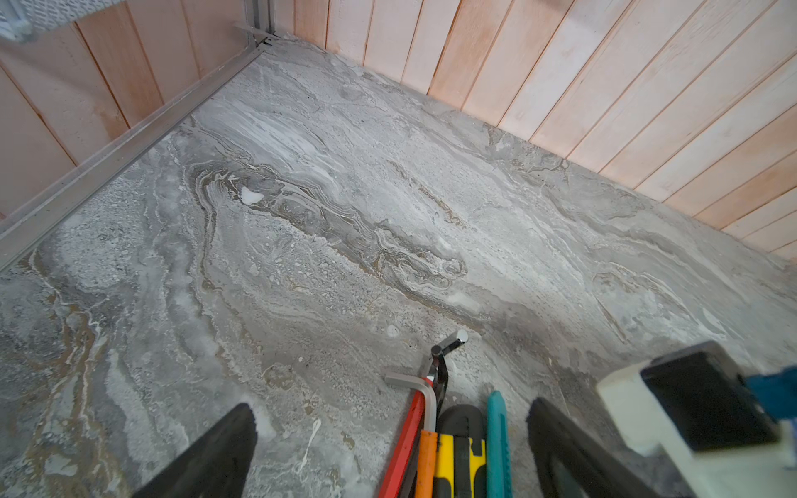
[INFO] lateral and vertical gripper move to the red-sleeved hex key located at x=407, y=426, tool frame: 0.5 inches to the right, 4.3 inches down
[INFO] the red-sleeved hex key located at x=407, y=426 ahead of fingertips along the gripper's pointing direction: 2.7 inches
